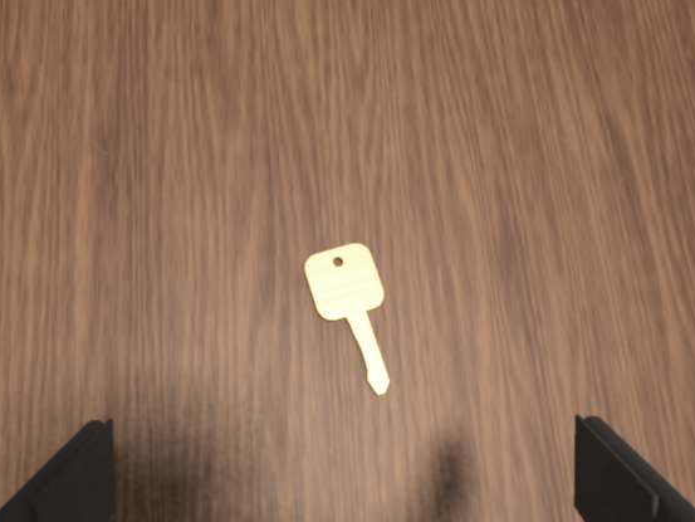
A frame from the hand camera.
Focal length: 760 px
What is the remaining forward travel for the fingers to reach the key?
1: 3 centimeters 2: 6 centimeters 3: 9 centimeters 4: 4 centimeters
3
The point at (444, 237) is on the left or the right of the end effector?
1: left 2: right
2
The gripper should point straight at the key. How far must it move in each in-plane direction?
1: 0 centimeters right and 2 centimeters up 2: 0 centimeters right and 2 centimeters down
1
